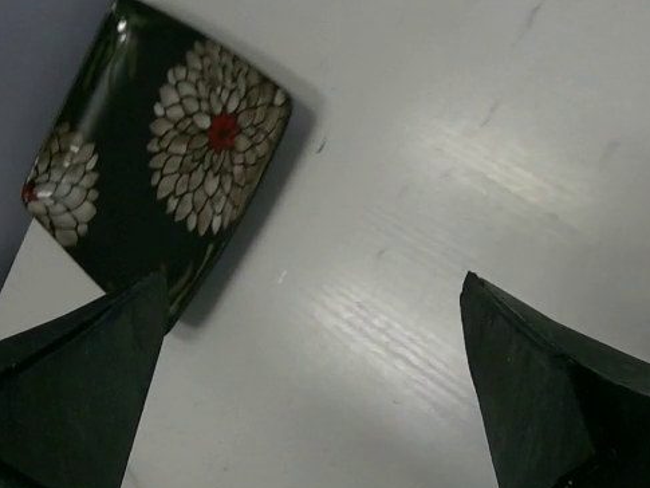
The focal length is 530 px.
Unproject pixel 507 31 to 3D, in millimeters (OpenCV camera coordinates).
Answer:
(102, -119, 289)

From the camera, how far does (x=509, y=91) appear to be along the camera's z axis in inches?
11.32

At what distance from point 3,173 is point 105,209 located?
0.427ft

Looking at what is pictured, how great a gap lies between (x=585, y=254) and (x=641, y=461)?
228 mm

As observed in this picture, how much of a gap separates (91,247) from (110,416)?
320 millimetres

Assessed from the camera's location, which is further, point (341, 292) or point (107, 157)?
point (107, 157)

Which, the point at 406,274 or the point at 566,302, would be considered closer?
the point at 566,302

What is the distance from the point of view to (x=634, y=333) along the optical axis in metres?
0.258

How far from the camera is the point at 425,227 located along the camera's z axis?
0.306 m

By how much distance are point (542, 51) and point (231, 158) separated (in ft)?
0.666

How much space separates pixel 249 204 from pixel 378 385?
13.9cm

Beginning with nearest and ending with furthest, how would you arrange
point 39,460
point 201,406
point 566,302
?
point 39,460 < point 566,302 < point 201,406

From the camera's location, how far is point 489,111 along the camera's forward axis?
0.292 metres

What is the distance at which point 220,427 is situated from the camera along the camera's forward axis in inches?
14.34

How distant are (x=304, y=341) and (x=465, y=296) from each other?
203mm

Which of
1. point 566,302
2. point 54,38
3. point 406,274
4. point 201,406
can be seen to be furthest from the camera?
point 54,38

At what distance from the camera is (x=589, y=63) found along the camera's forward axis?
270 mm

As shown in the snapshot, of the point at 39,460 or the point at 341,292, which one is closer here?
the point at 39,460

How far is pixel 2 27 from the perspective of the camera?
0.396 m

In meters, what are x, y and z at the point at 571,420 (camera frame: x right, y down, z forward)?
(0.038, 0.027, 0.081)

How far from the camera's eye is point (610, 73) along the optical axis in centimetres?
26.5

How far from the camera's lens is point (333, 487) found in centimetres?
32.5

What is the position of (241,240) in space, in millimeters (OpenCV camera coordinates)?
(-57, -3, 363)
